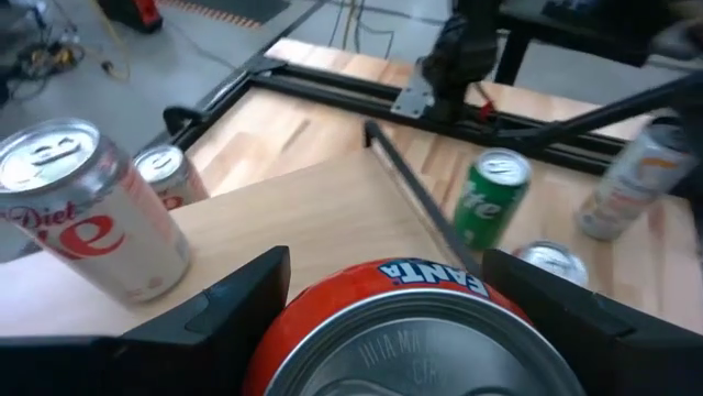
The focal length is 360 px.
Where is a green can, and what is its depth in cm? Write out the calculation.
Pixel: (497, 185)
Endpoints: (465, 186), (514, 210)
Apparent size = √((514 − 465)² + (210 − 186)²) = 55 px
Actual size ≈ 5.7 cm
Depth = focal length × actual size ÷ apparent size = 360 × 5.7 ÷ 55 = 37.3 cm
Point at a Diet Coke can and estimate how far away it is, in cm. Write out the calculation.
Pixel: (79, 199)
Endpoints: (57, 256), (129, 157)
Apparent size = √((129 − 57)² + (256 − 157)²) = 122 px
Actual size ≈ 6.6 cm
Depth = focal length × actual size ÷ apparent size = 360 × 6.6 ÷ 122 = 19.5 cm
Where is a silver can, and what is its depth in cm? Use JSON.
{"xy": [547, 254], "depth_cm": 30.7}
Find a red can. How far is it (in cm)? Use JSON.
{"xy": [401, 328], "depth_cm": 5.6}
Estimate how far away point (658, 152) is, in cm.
35.3
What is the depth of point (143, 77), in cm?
225.1
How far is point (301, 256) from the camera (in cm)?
28.2
